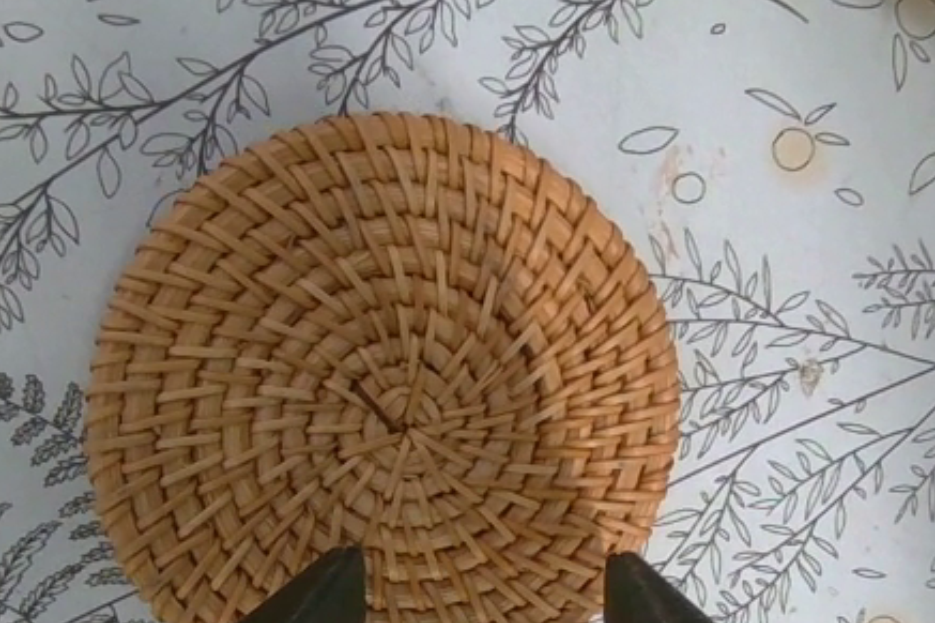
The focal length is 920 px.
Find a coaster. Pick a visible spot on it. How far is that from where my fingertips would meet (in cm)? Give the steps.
Where the fingertips would meet: at (484, 567), depth ≈ 14.9 cm
Coaster: at (384, 367), depth ≈ 15.2 cm
Ahead = object depth − fingertip depth = 15.2 − 14.9 = 0.3 cm
Right of the fingertips ≈ -1.7 cm
Down from the fingertips ≈ -3.3 cm
Distance = √(ahead² + right² + down²) = √(0.3² + (-1.7)² + (-3.3)²) = 3.7 cm
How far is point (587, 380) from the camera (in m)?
0.157
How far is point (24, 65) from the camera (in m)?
0.140
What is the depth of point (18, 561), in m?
0.146
